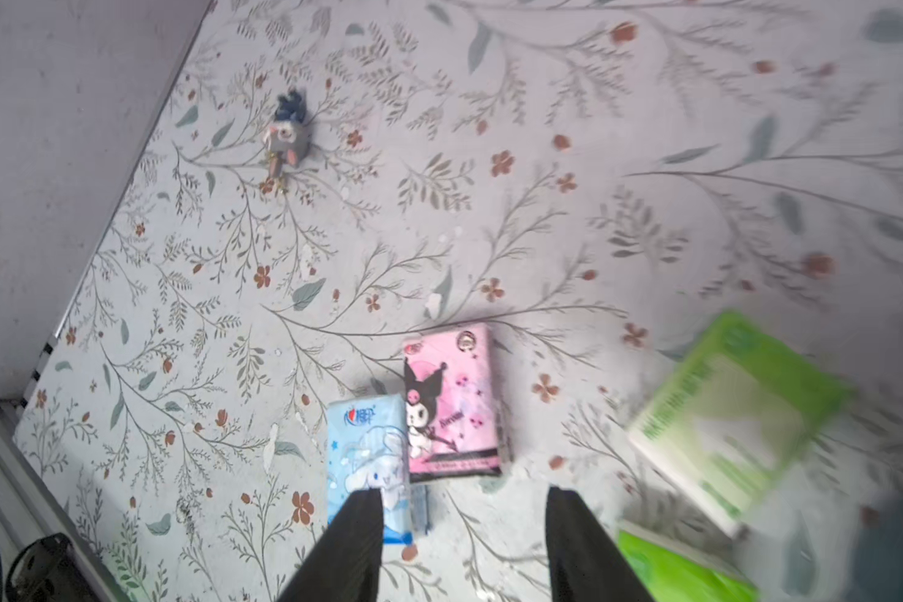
Query: How wide does the hand have to open to take the pink pack seen at (449,372), in inches?
Result: 2.0 inches
Query: Can u tell how long the green-and-white pack seen at (722,428) is
Use inches.
Result: 2.8 inches
Query: I'd like to know which is nearer the camera: the green-and-white pack seen at (722,428) or the light blue pack seen at (367,422).
Result: the green-and-white pack
Query: Where along the depth axis is the pink pack seen at (449,372), counting from the camera, in inches?
Result: 8.8 inches
